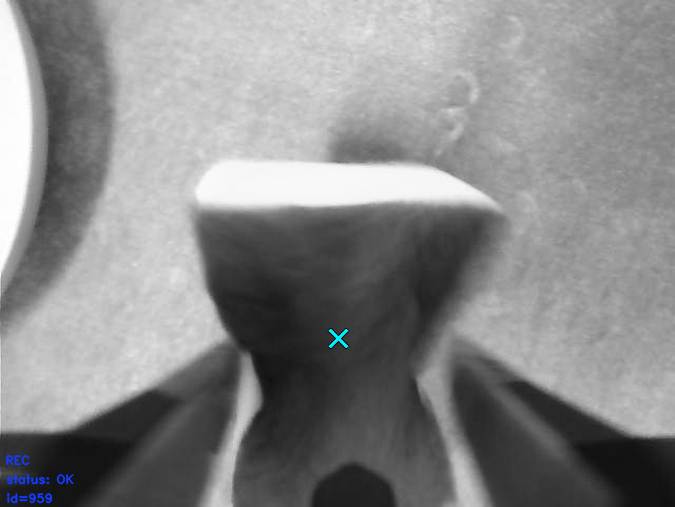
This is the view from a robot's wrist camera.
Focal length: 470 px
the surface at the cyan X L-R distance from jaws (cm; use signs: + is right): -0.2
